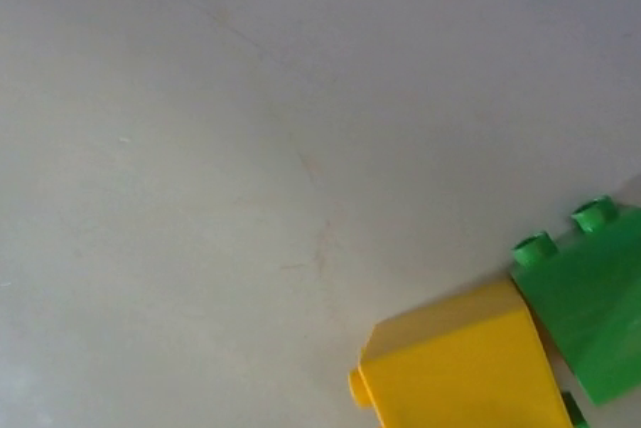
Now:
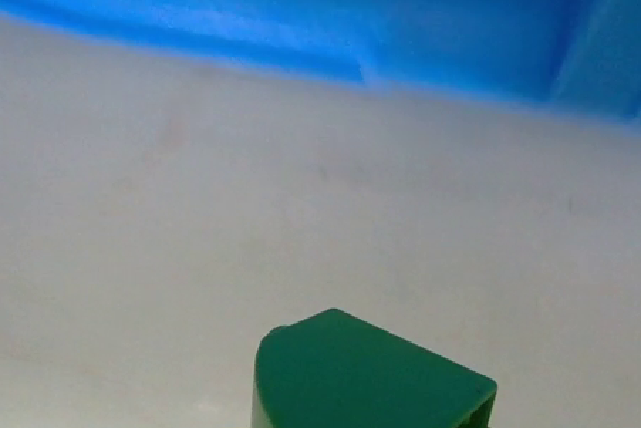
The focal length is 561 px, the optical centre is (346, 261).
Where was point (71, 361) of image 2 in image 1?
out of view
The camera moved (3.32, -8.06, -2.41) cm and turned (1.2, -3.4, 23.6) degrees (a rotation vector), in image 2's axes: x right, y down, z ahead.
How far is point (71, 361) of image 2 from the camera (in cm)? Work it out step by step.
In image 1: out of view, so can't triangulate
Depth ≈ 17.4 cm
